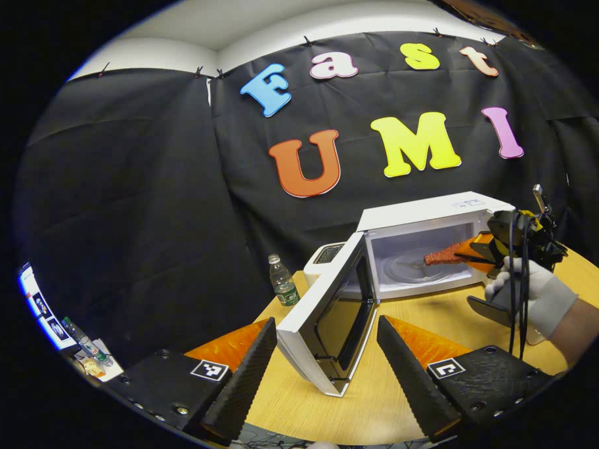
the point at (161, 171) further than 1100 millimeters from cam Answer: nope
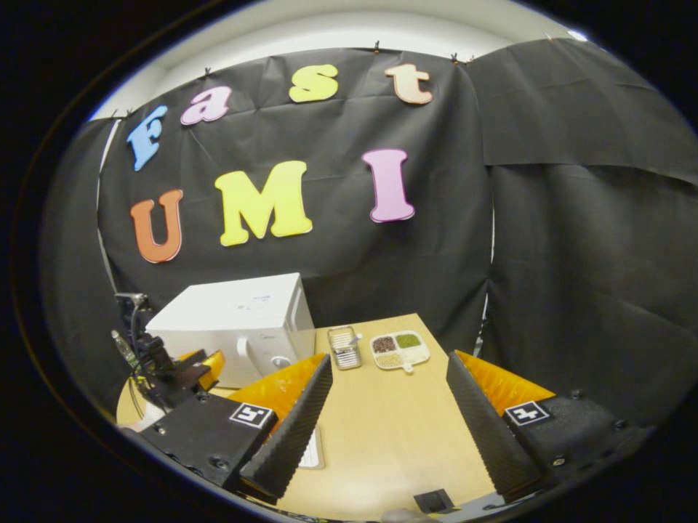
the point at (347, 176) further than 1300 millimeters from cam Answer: nope
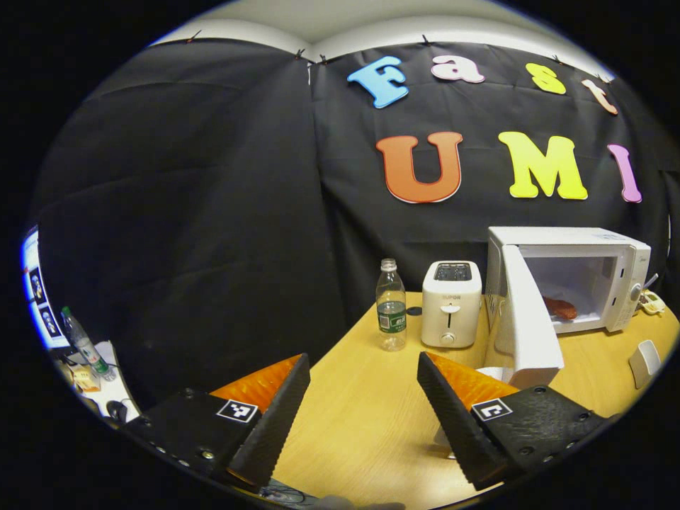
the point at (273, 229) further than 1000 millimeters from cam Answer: nope
